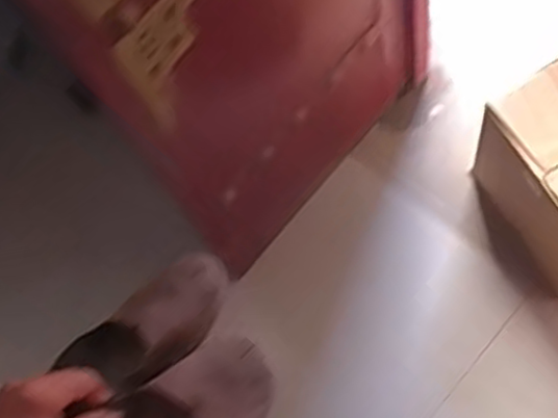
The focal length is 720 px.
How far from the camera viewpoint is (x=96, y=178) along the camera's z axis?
166.7 centimetres

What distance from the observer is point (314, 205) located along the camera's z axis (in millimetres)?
1532

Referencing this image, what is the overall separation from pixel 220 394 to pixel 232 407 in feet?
0.05

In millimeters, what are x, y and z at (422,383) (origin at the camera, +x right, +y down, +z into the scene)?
(273, 332, 1331)

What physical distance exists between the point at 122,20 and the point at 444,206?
819 mm

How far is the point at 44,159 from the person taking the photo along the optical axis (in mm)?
1631

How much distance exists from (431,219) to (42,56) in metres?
0.86

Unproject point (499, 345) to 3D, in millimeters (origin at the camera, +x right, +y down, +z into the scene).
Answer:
(414, 255, 1299)

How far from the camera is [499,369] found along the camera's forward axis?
1282mm

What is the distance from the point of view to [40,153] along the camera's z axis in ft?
5.33

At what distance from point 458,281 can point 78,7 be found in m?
0.90

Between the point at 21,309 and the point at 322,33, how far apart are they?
933 mm

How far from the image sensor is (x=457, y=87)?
4.857ft

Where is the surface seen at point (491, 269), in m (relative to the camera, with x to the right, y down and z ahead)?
(0.415, 0.116, 1.363)

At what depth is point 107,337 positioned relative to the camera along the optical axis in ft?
2.14

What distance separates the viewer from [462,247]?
1406mm

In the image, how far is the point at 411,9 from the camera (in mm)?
1311
